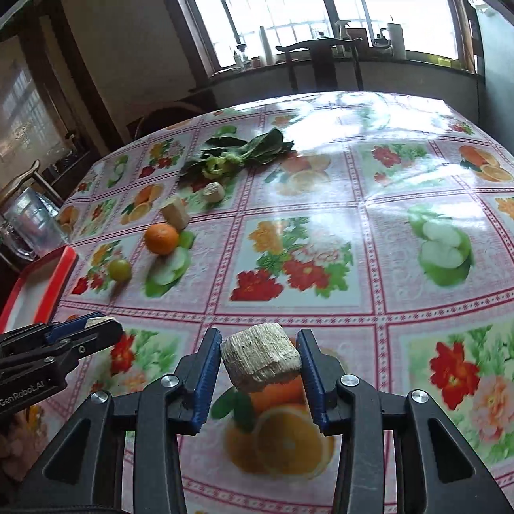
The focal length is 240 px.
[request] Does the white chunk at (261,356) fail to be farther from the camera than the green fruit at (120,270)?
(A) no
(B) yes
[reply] B
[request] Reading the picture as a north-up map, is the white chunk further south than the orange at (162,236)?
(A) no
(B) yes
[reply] B
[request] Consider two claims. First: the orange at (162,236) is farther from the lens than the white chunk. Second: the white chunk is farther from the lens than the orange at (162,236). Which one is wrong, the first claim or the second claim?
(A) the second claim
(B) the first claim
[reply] A
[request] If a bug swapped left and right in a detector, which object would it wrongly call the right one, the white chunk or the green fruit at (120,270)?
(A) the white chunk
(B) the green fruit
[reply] B
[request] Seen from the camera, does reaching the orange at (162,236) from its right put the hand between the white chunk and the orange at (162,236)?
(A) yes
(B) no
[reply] A
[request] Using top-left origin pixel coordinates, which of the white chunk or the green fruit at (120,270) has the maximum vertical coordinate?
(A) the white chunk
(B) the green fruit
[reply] A
